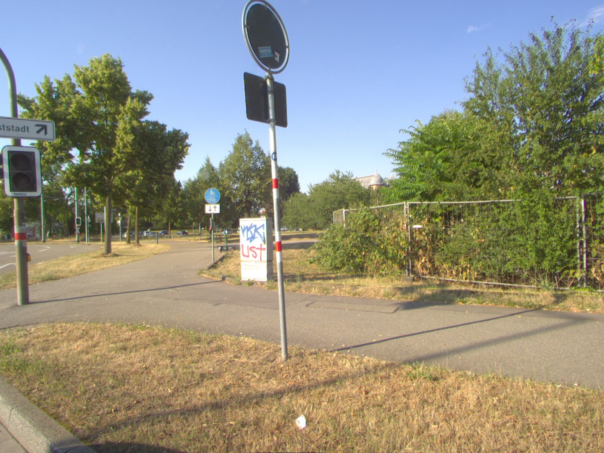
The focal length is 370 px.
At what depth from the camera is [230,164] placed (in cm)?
3018

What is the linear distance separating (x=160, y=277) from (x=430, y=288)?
296 inches

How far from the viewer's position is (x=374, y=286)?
759 cm

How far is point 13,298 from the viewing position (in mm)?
8207

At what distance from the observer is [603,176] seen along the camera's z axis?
7.44 metres

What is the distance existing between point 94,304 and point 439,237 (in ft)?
26.6

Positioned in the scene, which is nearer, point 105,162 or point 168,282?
point 168,282

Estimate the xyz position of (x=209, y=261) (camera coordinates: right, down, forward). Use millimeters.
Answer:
(-3722, 1360, 14697)

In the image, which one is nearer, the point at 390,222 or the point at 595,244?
the point at 595,244

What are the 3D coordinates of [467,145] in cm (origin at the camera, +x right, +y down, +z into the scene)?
(401, -188, 922)

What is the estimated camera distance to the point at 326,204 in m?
61.9

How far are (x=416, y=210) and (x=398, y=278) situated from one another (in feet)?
6.31

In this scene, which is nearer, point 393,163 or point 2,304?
point 2,304

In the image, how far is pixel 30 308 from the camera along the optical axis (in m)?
7.10

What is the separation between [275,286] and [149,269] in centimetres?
663

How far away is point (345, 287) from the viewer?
25.1ft

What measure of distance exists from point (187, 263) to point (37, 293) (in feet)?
20.1

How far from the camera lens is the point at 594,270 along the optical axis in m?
8.71

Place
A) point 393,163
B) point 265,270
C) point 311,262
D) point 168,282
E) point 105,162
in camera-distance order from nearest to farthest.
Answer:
point 265,270, point 168,282, point 393,163, point 311,262, point 105,162

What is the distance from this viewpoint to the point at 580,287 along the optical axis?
24.5ft

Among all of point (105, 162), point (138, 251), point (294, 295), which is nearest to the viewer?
point (294, 295)

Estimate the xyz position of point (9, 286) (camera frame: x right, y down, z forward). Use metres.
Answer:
(-8.07, 1.59, 9.89)

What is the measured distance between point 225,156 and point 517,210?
26144mm
